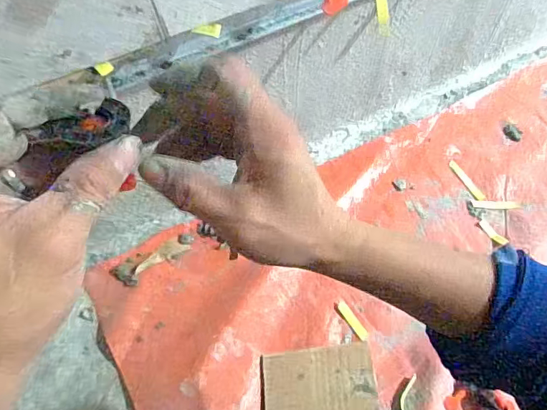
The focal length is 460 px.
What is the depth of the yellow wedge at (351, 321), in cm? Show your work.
Edge pixels: (337, 302), (367, 340)
Physical size ~ 7.0 cm
Apparent size = sqrt((367 - 337)**2 + (340 - 302)**2) = 48 px
Depth = focal length * physical size / apparent size = 460 * 7.0 / 48 = 67.1 cm
